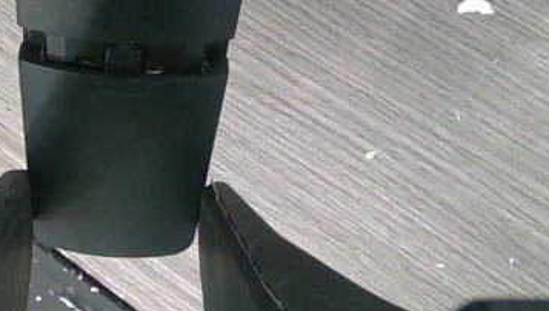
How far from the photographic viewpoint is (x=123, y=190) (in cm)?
13.1

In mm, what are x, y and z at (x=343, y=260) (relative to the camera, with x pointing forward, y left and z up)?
(277, -26, -41)

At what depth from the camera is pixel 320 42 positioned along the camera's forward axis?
0.812 feet

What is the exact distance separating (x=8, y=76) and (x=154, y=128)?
191 mm

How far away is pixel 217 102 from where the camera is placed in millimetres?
123

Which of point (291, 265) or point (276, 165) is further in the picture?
point (276, 165)

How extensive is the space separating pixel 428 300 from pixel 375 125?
7.3 cm

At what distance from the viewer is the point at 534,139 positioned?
245 millimetres

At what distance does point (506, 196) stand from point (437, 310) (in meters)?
0.053

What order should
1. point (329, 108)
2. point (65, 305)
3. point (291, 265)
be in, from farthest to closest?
point (65, 305) → point (329, 108) → point (291, 265)

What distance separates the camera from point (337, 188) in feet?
0.875

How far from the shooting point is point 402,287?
27.6 centimetres

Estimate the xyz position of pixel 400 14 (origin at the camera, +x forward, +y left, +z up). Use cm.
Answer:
(23.8, -4.2, 4.8)

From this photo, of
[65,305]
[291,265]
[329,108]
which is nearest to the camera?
[291,265]

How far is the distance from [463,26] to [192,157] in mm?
139

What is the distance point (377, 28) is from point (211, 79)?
137 mm

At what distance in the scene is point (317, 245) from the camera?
278 millimetres

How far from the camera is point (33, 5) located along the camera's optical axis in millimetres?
103

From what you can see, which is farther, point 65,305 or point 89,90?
point 65,305

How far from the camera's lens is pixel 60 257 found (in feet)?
1.023

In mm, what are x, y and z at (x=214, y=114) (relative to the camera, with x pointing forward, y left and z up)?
(125, 11, 8)

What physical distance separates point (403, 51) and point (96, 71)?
153mm
